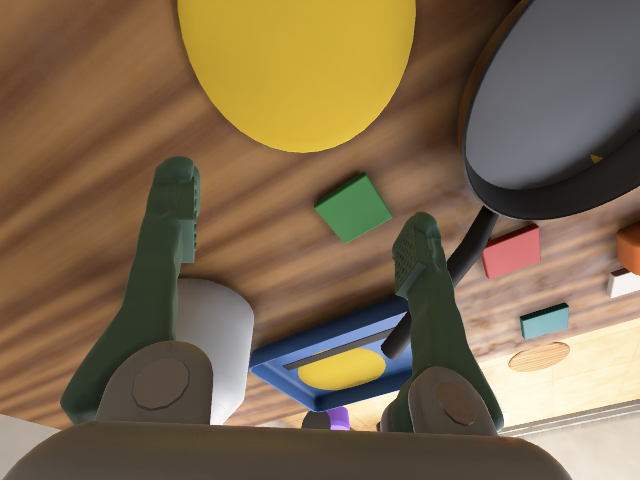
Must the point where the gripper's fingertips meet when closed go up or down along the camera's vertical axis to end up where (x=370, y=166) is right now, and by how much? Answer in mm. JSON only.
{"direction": "up", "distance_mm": 47}

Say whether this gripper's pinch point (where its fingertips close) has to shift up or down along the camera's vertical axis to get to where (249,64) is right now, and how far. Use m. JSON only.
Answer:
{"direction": "up", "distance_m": 0.099}

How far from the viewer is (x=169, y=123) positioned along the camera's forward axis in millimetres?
196

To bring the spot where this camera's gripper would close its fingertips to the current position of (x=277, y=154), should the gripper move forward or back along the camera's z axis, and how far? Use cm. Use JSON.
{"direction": "forward", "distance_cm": 8.0}

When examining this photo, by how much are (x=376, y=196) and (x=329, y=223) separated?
49 millimetres

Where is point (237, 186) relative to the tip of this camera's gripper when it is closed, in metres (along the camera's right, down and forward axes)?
(-0.065, -0.031, 0.095)

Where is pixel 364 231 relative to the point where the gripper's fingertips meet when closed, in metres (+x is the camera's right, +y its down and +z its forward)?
(0.049, 0.007, 0.122)

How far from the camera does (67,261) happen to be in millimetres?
271

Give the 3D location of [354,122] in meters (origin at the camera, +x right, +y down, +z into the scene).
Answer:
(0.026, -0.087, 0.198)

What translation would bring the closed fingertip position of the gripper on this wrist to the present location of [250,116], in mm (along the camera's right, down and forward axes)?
(-44, -74, 57)

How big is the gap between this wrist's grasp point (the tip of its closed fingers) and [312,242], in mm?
139

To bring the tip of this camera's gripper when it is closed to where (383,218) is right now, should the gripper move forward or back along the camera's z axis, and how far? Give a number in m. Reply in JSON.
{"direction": "forward", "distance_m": 0.114}

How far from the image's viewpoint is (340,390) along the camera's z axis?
18.82 inches

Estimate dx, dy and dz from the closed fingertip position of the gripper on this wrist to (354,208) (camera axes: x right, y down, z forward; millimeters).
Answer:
(37, -14, 106)

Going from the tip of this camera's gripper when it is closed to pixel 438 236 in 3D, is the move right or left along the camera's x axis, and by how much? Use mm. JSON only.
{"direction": "right", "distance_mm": 63}

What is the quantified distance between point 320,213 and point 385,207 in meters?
0.059

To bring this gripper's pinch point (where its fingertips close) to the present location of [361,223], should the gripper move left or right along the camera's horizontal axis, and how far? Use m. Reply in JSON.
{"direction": "right", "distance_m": 0.045}

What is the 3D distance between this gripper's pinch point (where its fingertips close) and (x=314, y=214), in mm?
117

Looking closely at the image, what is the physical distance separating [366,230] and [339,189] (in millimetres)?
51

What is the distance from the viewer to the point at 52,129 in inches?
7.67
